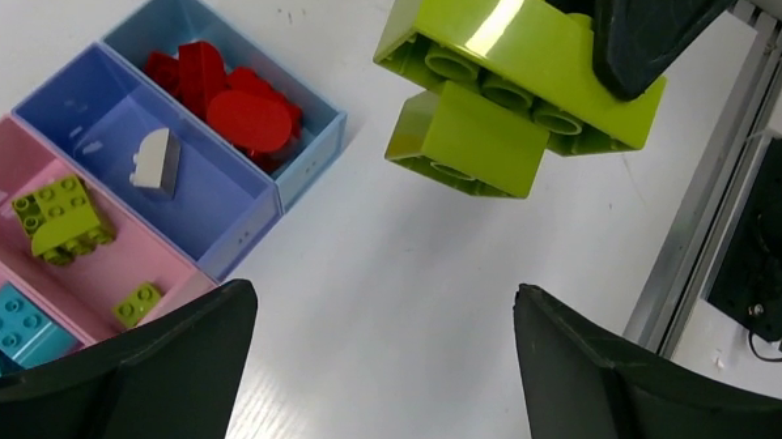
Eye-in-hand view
<question>Seen from the camera, is the motion right or left when the hand shifts sideways from where the smaller lime brick at (124, 311) is to where the long lime green brick at (467, 25) is?</question>
<answer>right</answer>
<question>Do you agree or disagree: the gripper isn't to the left of the smaller lime brick at (124, 311) in the wrist camera image.</question>
<answer>agree</answer>
<question>Which of the smaller lime brick at (124, 311) or the long lime green brick at (467, 25) has the larger y coordinate if y increases upward in the image?</question>
<answer>the long lime green brick</answer>
